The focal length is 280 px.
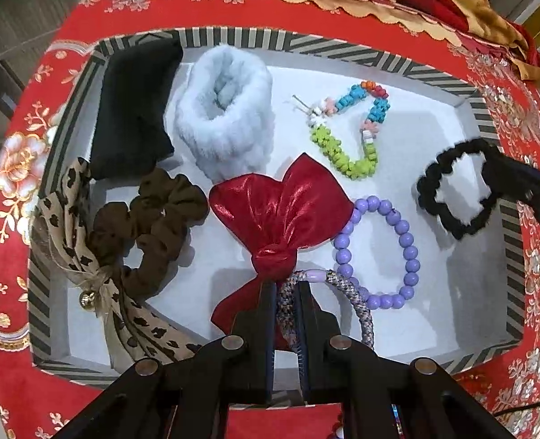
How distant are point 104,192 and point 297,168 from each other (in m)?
0.125

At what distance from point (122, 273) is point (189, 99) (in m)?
0.099

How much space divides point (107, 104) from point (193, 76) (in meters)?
0.054

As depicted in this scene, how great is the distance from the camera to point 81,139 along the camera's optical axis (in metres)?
0.155

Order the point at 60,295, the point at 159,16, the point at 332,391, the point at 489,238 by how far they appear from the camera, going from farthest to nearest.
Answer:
the point at 159,16 > the point at 489,238 > the point at 60,295 > the point at 332,391

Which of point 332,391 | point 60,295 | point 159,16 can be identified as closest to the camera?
point 332,391

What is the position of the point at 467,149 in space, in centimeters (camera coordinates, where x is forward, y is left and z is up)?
(13.6, -12.1, 4.4)

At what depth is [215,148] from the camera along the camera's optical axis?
5.15 inches

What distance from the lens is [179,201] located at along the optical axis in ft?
0.483

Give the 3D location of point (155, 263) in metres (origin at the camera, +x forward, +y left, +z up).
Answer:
(0.137, 0.061, -0.023)

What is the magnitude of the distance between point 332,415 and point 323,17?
1.136 ft

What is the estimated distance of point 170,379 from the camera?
67 millimetres

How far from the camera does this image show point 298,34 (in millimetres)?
164

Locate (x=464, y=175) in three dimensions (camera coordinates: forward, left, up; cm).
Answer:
(19.4, -16.7, 3.9)

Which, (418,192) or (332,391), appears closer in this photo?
(332,391)

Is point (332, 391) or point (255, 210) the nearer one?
point (332, 391)

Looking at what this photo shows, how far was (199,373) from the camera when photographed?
0.065 m

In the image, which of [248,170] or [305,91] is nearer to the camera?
[248,170]

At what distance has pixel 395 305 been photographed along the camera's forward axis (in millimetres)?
156

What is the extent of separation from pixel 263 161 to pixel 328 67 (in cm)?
10.0

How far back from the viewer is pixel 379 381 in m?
0.059

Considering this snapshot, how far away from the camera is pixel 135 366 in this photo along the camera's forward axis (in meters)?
0.065

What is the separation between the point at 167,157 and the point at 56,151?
77 millimetres
